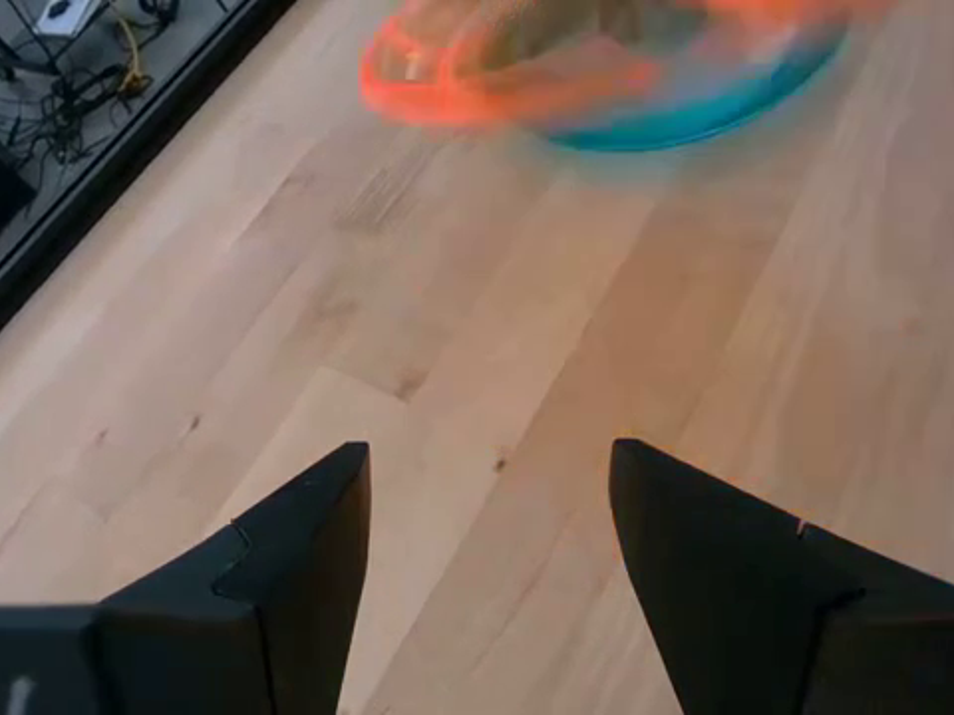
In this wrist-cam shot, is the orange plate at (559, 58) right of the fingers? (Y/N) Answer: Y
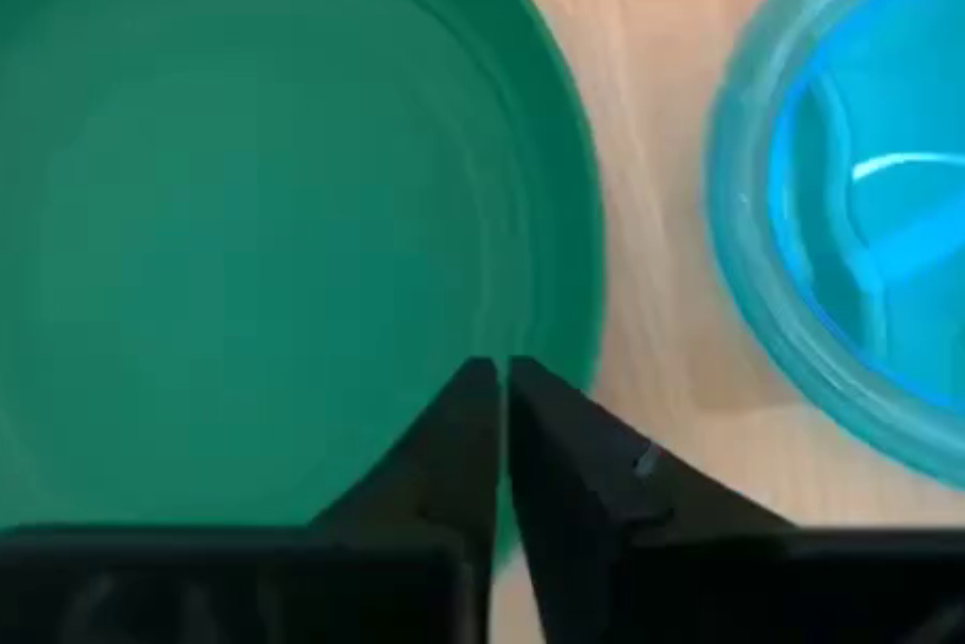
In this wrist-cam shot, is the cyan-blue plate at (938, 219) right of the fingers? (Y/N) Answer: Y
